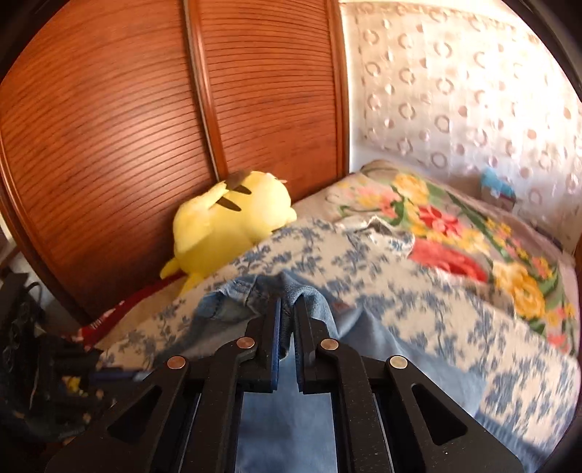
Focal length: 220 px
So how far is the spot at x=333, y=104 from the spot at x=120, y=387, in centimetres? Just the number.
120.1
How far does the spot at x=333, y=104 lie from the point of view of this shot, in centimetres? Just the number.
93.9
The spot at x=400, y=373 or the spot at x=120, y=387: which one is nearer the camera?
spot at x=400, y=373
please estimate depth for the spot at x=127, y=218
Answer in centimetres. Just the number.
58.2
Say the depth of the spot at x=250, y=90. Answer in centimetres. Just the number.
64.0
